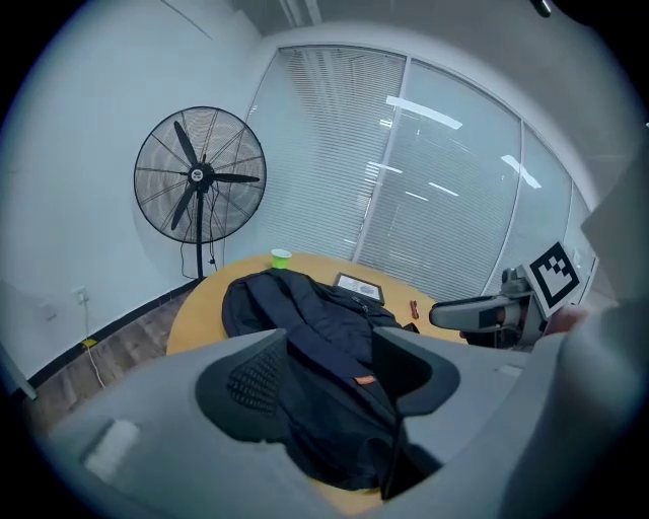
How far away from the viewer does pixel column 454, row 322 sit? about 142 millimetres
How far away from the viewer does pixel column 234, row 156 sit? about 692 millimetres
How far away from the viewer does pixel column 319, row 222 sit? about 987 millimetres
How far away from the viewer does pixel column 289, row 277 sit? about 383 millimetres
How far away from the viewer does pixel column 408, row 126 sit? about 710 millimetres
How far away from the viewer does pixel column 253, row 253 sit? about 1146 millimetres
